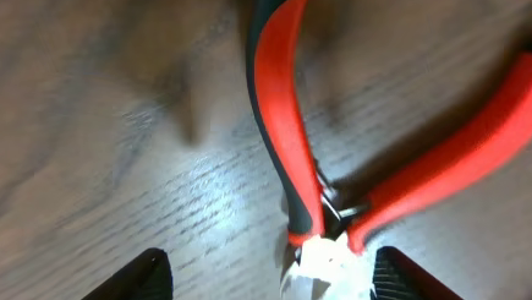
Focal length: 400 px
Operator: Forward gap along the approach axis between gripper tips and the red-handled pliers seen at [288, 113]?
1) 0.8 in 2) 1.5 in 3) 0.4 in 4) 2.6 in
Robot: 1
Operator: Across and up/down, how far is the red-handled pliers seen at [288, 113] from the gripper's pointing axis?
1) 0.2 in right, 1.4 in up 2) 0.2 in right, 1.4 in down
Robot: 1
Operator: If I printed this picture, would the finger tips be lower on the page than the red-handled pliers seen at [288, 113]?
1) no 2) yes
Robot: 2
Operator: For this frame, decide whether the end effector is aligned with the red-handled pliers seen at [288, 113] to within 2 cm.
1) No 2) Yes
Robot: 1
